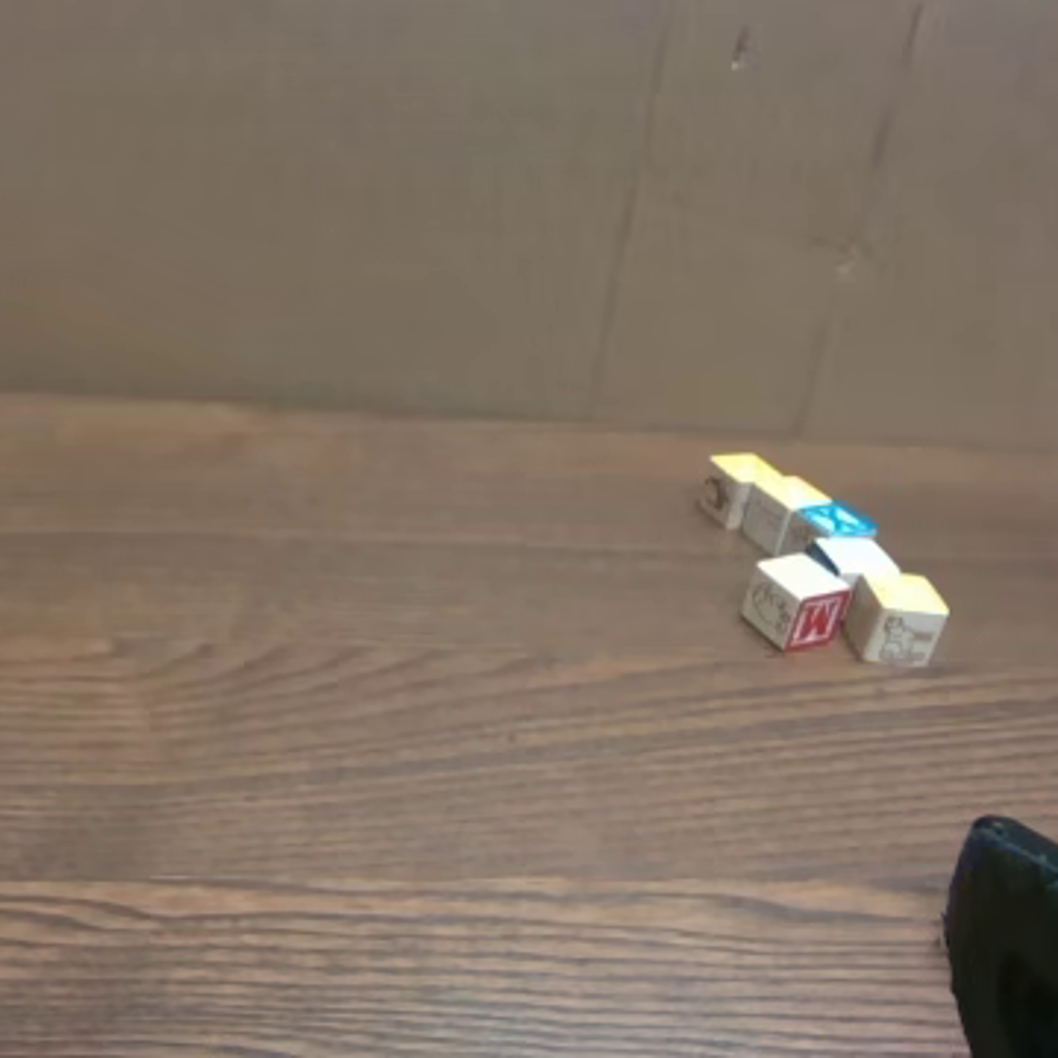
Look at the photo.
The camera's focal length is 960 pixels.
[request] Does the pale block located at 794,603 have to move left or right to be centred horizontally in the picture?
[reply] left
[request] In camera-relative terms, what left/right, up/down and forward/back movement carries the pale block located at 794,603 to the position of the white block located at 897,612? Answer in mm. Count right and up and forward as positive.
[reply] (43, -3, -6)
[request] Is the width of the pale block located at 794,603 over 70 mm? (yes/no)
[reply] No.
